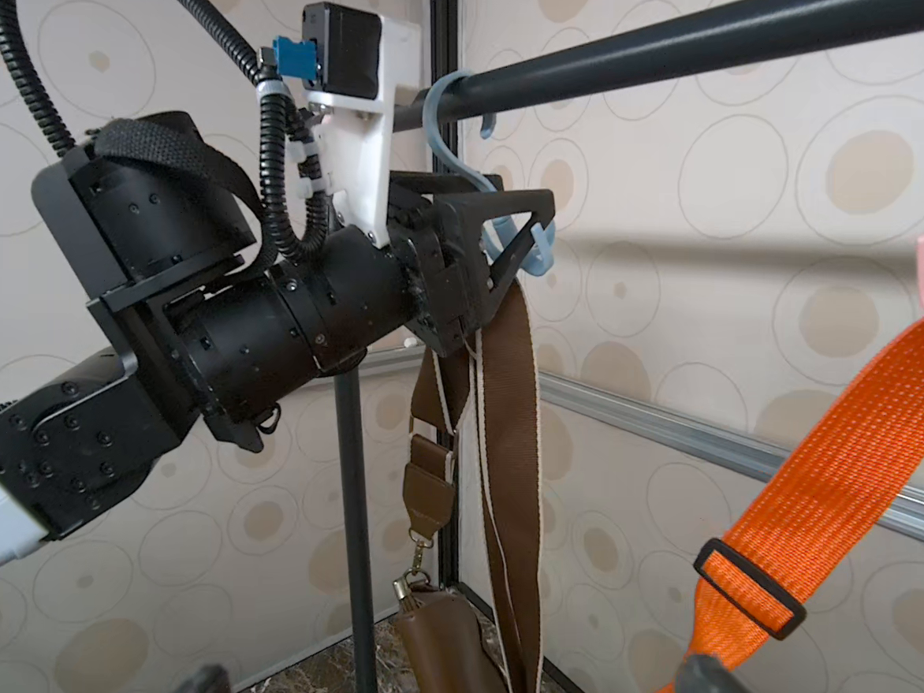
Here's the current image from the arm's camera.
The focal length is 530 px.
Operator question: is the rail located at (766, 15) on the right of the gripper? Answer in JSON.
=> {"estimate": true}
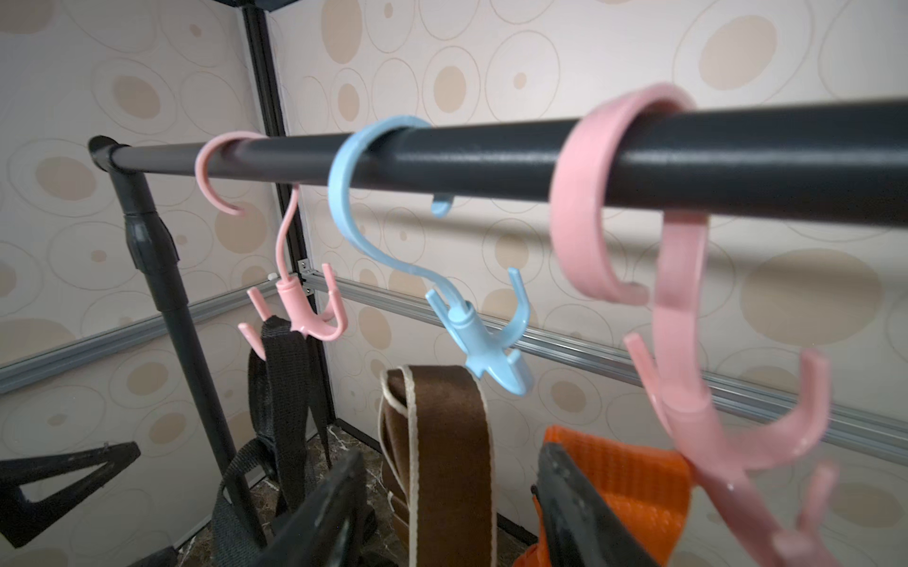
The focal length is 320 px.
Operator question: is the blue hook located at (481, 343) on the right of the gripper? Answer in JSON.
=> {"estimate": true}
